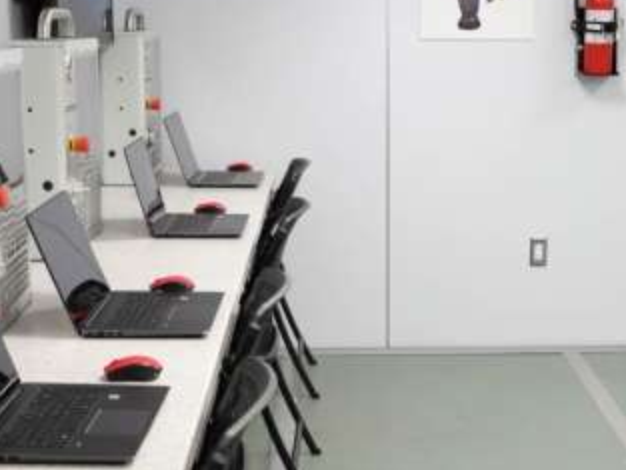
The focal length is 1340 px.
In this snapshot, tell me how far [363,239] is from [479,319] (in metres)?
0.63

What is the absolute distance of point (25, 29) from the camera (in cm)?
422

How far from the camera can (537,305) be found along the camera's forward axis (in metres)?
5.91

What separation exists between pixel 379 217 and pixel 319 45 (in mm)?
784

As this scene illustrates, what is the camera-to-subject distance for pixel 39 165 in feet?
12.4

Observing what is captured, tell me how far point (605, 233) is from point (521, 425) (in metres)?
1.38

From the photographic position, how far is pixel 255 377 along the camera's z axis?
270 centimetres

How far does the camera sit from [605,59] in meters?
5.65

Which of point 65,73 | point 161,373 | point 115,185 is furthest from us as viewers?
point 115,185

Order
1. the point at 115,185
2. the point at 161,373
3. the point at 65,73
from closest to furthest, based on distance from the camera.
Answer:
the point at 161,373, the point at 65,73, the point at 115,185

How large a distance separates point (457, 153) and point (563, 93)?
0.53 meters

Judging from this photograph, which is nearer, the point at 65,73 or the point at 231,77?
the point at 65,73

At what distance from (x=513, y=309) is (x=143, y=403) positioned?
3.58m

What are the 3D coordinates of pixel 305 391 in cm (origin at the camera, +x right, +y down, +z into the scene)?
(-3, 62, 528)

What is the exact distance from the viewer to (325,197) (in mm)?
5882

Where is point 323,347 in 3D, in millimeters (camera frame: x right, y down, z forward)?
(45, 500, 5943)

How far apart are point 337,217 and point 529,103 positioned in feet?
3.18

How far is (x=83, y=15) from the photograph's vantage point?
465 centimetres

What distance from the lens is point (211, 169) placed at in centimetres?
596

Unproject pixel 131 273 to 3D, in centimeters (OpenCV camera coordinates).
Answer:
(-51, 11, 381)

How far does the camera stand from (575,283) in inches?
232

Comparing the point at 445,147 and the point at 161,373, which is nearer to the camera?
the point at 161,373
